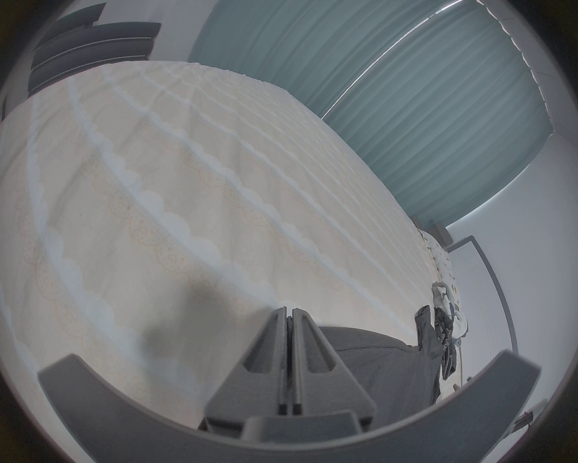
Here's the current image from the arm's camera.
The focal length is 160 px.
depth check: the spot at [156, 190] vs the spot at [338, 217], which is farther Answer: the spot at [338, 217]
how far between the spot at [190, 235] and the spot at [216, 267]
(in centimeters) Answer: approximately 3cm
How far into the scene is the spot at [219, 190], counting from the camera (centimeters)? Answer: approximately 14cm
